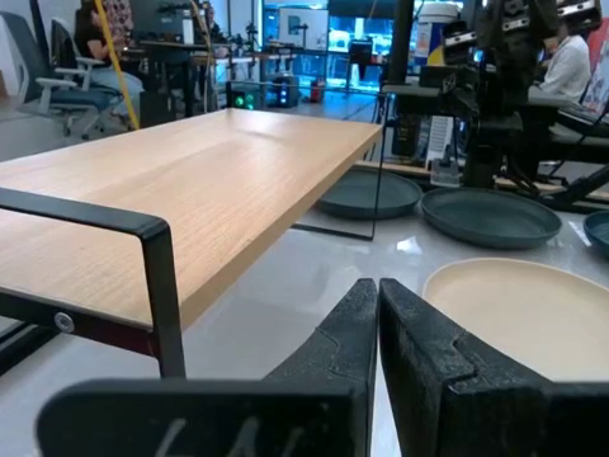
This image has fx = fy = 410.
What's the depth of the beige plate located at (544,316) in this frame?
14.5 in
Is the spot at pixel (81,231) or is the spot at pixel (204,105) the farther one from the camera?
the spot at pixel (204,105)
With the spot at pixel (478,385) as zero, what's the depth of the spot at pixel (607,296)?
12.3 in
Let me check the distance from the spot at pixel (81,231) to the spot at pixel (607,296).
17.0 in
Tell me the distance from the viewpoint to the spot at pixel (528,127).
38.2 in
Camera distance of the spot at pixel (150,114)?
165.7 in
Please report the distance between the lens and the spot at pixel (481,202).
25.2 in
Please estimate how far the beige plate located at (544,316) lies from the spot at pixel (478,385).
15.0 in
